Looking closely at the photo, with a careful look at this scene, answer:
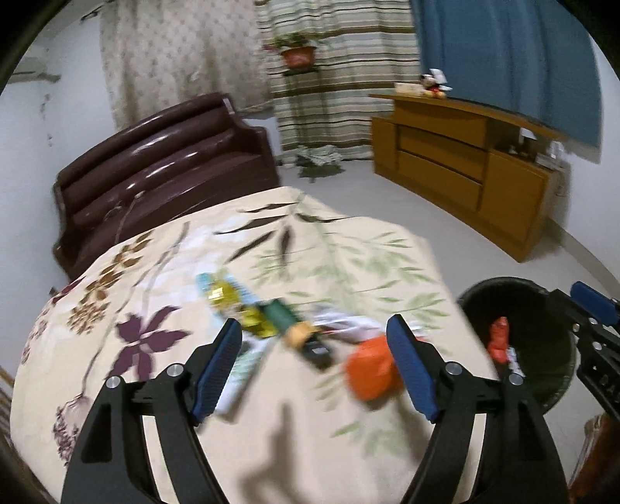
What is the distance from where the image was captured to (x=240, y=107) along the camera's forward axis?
1891mm

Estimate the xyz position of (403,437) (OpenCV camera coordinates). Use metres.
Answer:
(0.059, 0.117, 0.117)

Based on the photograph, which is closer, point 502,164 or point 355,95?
point 502,164

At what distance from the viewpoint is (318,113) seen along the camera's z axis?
5.849 feet

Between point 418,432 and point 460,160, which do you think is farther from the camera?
point 460,160

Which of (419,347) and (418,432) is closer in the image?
(419,347)

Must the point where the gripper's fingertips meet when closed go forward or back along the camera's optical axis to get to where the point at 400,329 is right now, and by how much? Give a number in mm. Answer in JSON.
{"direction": "back", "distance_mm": 30}

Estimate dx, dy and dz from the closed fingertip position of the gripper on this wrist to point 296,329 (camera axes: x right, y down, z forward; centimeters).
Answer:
(-1.3, 1.8, 4.8)

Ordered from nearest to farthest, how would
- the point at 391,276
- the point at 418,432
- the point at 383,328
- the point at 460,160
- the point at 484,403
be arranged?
1. the point at 484,403
2. the point at 418,432
3. the point at 383,328
4. the point at 391,276
5. the point at 460,160

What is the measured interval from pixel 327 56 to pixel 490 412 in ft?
7.717

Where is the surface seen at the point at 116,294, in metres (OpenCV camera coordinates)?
(-0.309, 0.052, 0.274)

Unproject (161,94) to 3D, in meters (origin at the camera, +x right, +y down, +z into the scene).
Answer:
(-1.418, -1.544, 1.450)

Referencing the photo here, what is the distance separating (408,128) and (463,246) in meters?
0.812

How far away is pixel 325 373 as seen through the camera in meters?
0.168

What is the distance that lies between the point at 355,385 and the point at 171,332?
193mm

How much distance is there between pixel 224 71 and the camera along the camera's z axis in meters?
1.606

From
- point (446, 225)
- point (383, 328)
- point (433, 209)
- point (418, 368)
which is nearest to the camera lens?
point (418, 368)

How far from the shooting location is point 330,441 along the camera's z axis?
126 mm

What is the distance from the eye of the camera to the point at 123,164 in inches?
55.33

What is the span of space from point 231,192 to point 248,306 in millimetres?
1641

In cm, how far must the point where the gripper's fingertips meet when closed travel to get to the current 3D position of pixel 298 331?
5.1

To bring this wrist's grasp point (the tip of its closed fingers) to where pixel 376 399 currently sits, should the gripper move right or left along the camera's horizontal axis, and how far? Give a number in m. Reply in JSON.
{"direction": "right", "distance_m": 0.044}

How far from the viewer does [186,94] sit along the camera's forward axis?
1571mm

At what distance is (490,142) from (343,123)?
1.404 metres

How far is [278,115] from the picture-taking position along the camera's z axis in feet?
6.526

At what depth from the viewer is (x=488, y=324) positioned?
0.342m

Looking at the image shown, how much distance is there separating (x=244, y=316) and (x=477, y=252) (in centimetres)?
122.3
